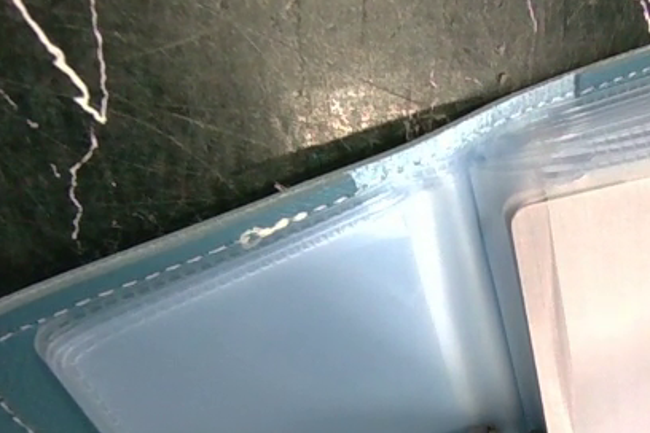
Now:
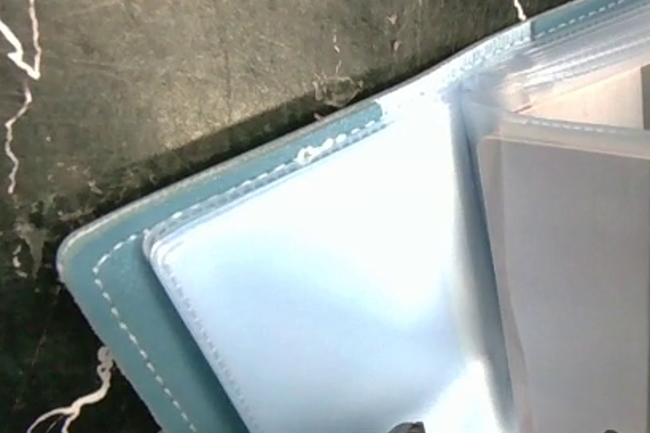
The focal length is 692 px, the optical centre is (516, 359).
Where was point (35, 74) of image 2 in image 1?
[102, 118]
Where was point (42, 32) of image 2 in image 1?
[109, 75]
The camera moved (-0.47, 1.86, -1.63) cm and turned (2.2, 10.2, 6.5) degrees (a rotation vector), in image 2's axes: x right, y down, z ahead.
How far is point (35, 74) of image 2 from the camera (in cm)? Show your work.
Match in image 1: (102, 118)
Lens distortion: too large to triangulate
Estimated depth ≈ 9.4 cm
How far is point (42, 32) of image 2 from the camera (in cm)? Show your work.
Match in image 1: (109, 75)
Lens distortion: too large to triangulate
Estimated depth ≈ 9.2 cm
